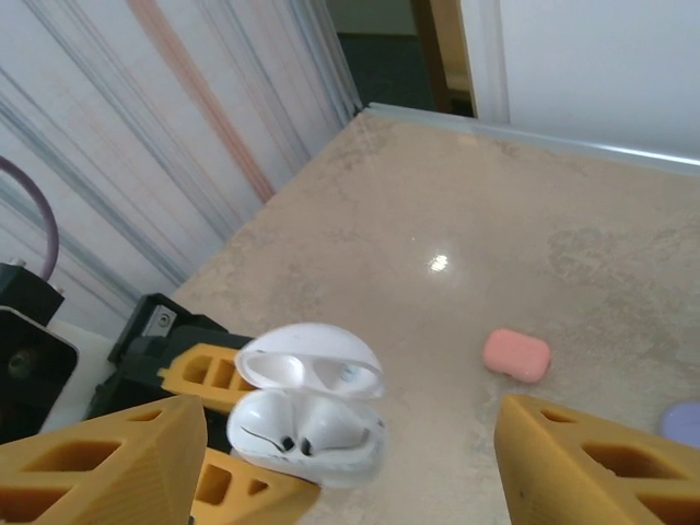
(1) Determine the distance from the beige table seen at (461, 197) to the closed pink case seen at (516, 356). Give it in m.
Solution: ~0.260 m
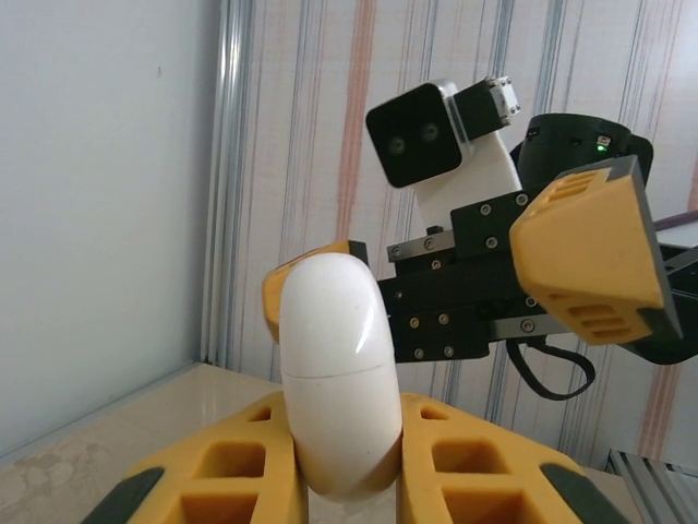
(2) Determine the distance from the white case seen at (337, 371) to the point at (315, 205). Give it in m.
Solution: ~0.727 m
